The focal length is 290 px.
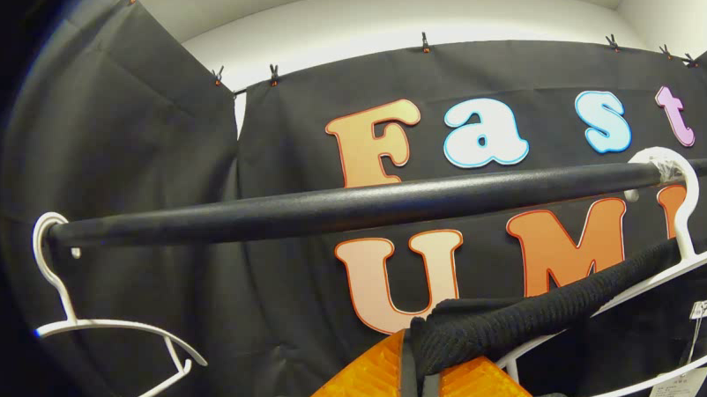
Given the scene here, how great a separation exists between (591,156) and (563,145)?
92mm

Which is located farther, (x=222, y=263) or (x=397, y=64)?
(x=397, y=64)

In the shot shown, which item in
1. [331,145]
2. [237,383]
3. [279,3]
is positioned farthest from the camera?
[279,3]

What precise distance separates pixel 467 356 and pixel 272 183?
79.8cm

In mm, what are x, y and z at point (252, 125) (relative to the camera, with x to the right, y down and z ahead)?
(-371, -287, 935)

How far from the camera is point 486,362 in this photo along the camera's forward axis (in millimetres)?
90

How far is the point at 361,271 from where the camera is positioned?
669 mm

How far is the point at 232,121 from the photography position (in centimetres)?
92.9

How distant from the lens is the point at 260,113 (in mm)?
954

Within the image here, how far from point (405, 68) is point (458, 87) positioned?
215mm

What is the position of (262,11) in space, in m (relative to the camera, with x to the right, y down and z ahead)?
(-0.931, -1.802, 1.869)

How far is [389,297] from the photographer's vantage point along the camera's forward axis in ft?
2.092

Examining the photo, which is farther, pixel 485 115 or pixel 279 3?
pixel 279 3

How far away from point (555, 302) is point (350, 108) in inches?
33.34

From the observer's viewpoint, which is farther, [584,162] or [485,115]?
[485,115]

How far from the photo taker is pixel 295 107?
2.993ft

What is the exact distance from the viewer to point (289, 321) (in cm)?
69.5

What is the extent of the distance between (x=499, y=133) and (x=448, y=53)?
440 mm

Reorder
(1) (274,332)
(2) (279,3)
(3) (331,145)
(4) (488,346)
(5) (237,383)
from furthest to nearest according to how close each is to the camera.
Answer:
(2) (279,3)
(3) (331,145)
(1) (274,332)
(5) (237,383)
(4) (488,346)

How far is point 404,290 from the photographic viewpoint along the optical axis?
2.067ft

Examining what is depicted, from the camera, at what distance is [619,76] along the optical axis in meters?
0.549

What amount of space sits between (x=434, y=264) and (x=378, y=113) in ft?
1.682

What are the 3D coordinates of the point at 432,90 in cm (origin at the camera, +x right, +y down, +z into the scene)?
(23.2, -38.9, 80.0)
